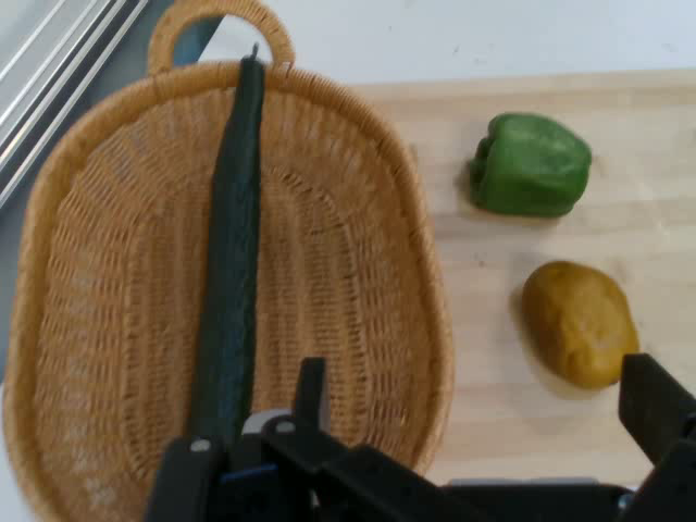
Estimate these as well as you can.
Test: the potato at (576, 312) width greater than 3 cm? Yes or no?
yes
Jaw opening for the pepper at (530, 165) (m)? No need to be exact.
0.09 m
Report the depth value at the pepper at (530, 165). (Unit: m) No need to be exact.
0.49 m
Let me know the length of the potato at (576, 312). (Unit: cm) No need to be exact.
9 cm
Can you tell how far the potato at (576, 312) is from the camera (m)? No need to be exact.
0.45 m
